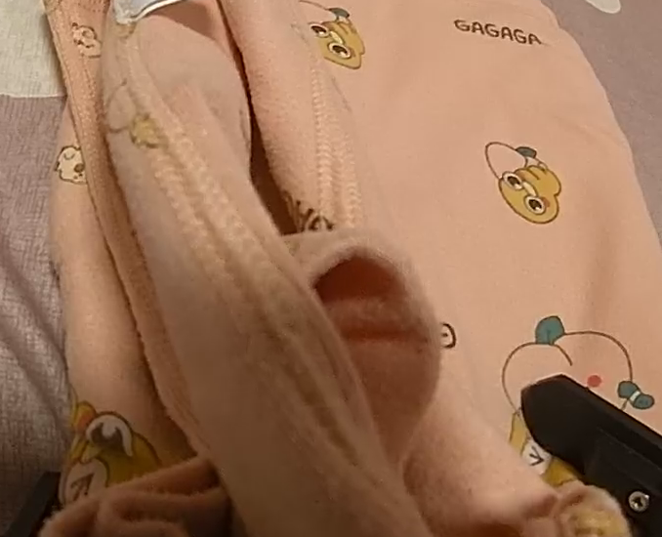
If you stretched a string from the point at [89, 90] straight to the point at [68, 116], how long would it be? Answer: That's roughly 0.9 centimetres.
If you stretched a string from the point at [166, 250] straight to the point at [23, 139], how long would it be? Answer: That's roughly 8.8 centimetres.
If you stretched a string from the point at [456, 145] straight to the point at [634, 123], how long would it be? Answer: That's roughly 15.2 centimetres.
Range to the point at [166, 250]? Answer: 7.6 centimetres.
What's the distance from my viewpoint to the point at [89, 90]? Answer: It's 13.8 centimetres away.
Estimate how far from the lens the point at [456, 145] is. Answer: Around 16.5 centimetres.
